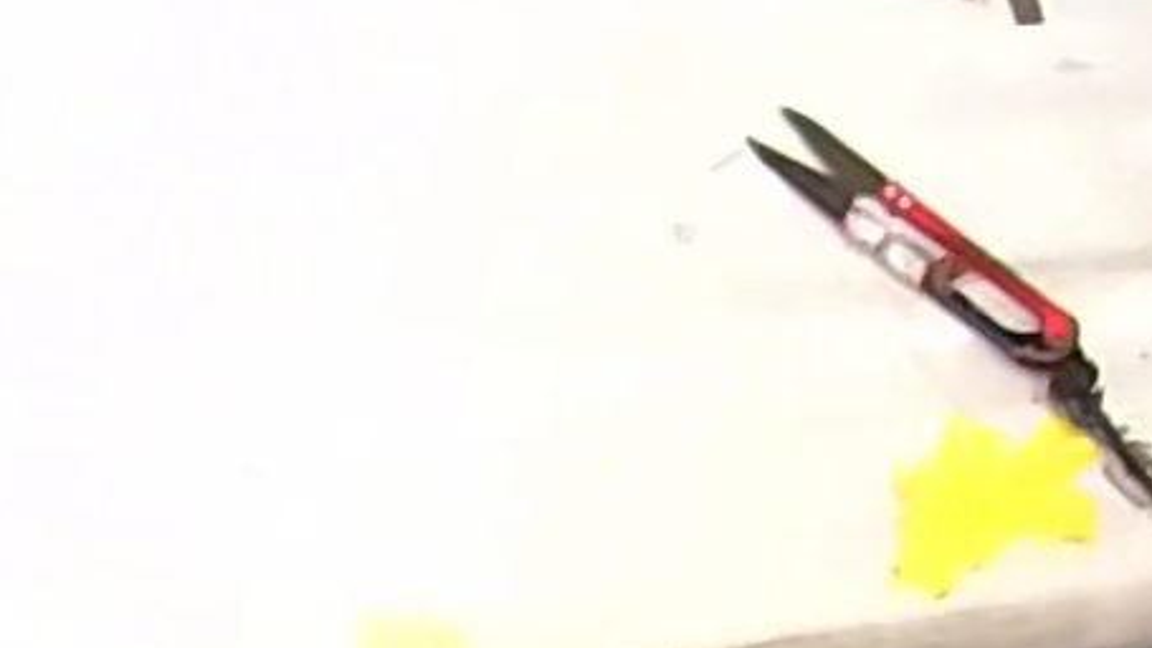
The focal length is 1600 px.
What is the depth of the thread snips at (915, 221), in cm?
40.5
